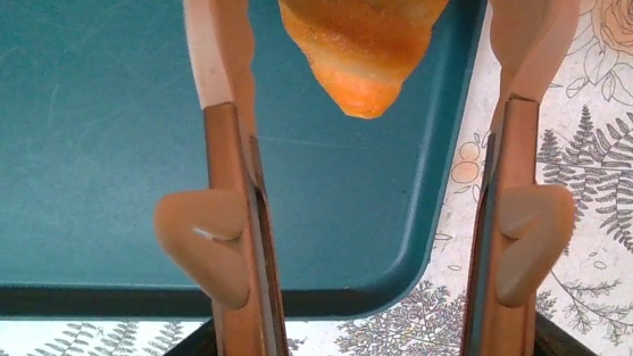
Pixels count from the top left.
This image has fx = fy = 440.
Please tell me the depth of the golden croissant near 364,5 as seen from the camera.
roughly 11.9 cm

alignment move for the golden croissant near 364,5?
0.3 cm left / 6.0 cm up

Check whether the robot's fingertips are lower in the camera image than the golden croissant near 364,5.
yes

